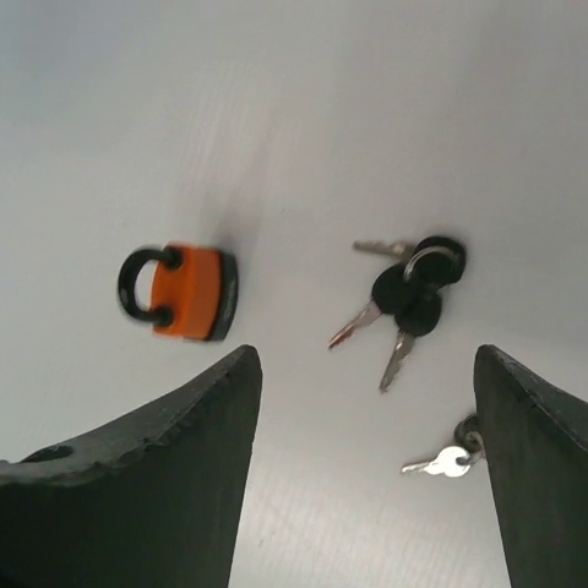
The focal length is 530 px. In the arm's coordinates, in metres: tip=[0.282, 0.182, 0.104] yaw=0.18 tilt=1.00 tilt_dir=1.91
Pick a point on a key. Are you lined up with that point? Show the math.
Key: pixel (395, 293)
Going straight down, the gripper lands at: (421, 353)
Offset right in the image ≈ -0.009 m
Offset up in the image ≈ 0.027 m
Image right, in the arm's axes = (cos(yaw), sin(yaw)) = (cos(0.18), sin(0.18)) = (0.984, 0.179)
Image up, in the arm's axes = (-sin(yaw), cos(yaw)) = (-0.179, 0.984)
Move = offset right × image right + offset up × image up = -0.009 × (0.984, 0.179) + 0.027 × (-0.179, 0.984) = (-0.014, 0.025) m
New position = tip + move = (0.282, 0.182) + (-0.014, 0.025) = (0.268, 0.207) m
Length of the move = √((-0.014)² + 0.025²) = 0.029 m
Lined up (within 0.02 m)? 0.029 ≥ 0.02, so no
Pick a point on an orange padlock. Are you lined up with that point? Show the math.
Orange padlock: pixel (189, 312)
Going straight down, the gripper lands at: (421, 353)
Offset right in the image ≈ -0.096 m
Offset up in the image ≈ 0.020 m
Image right, in the arm's axes = (cos(yaw), sin(yaw)) = (cos(0.18), sin(0.18)) = (0.984, 0.179)
Image up, in the arm's axes = (-sin(yaw), cos(yaw)) = (-0.179, 0.984)
Move = offset right × image right + offset up × image up = -0.096 × (0.984, 0.179) + 0.020 × (-0.179, 0.984) = (-0.098, 0.002) m
New position = tip + move = (0.282, 0.182) + (-0.098, 0.002) = (0.184, 0.184) m
Length of the move = √((-0.098)² + 0.002²) = 0.098 m
Lined up (within 0.02 m)? 0.098 ≥ 0.02, so no
